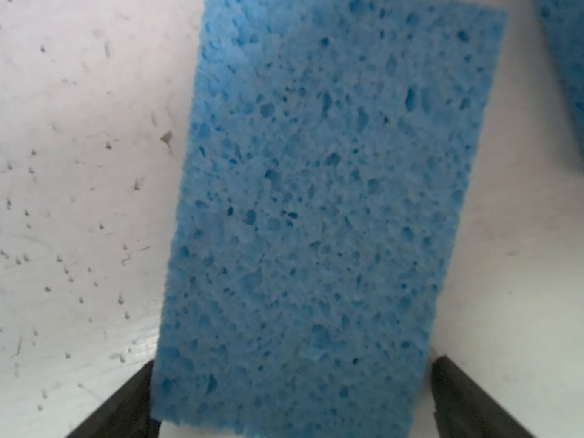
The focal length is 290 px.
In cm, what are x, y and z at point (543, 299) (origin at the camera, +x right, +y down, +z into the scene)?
(8.2, 2.4, 9.2)

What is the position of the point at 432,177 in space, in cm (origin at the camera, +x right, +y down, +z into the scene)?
(3.6, -1.0, 7.3)

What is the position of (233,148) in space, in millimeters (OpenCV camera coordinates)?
(-15, -17, 74)

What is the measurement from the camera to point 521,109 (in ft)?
0.277

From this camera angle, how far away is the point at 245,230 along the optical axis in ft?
0.253

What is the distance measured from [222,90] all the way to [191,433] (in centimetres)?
10.6

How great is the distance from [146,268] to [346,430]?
0.250ft

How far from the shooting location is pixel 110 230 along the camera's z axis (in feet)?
0.311

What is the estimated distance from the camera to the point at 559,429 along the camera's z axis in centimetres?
9.8

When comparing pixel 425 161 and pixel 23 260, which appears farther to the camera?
pixel 23 260

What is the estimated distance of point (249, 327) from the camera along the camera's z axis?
81 millimetres

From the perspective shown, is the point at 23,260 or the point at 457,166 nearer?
the point at 457,166

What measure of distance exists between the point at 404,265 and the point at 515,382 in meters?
0.063

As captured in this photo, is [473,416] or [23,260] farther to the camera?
[23,260]

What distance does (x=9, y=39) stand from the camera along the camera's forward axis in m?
0.088

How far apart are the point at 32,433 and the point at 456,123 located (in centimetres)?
16.5

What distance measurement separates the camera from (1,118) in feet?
0.300

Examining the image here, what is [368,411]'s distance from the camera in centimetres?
8.2

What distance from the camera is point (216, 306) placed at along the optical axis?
0.081m

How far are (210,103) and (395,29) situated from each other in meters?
0.049

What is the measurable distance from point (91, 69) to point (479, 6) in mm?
110
